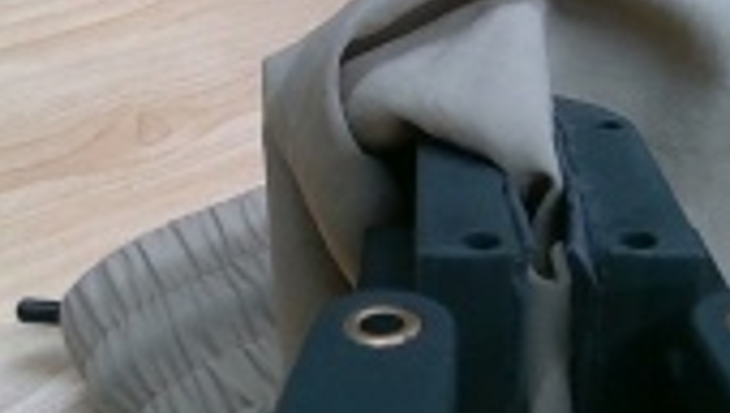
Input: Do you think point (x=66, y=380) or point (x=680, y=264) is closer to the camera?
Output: Point (x=680, y=264).
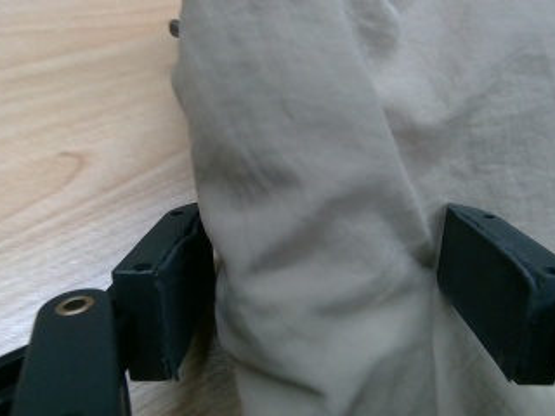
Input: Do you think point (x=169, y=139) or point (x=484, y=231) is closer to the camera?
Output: Point (x=484, y=231).
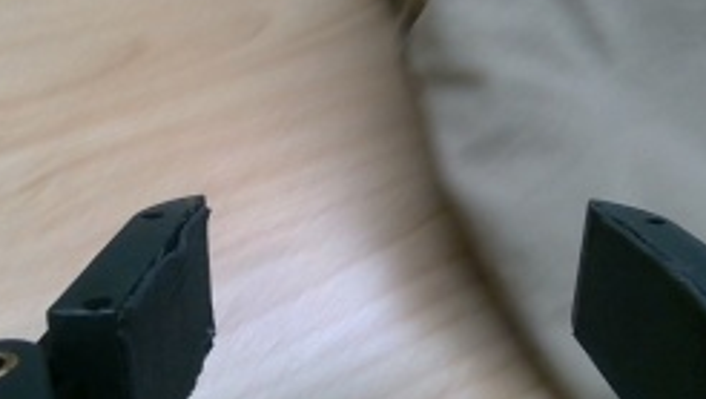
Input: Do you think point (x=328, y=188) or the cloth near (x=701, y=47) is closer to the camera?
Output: Point (x=328, y=188).
